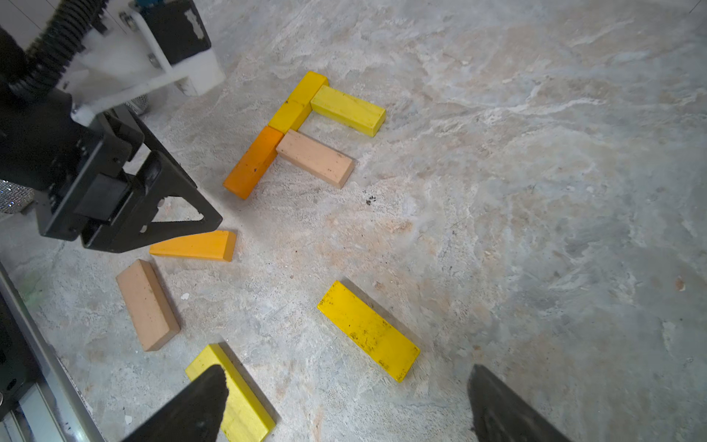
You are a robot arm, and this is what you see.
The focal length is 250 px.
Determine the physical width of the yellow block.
0.030 m
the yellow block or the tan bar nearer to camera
the yellow block
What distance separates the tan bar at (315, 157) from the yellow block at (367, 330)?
0.181 m
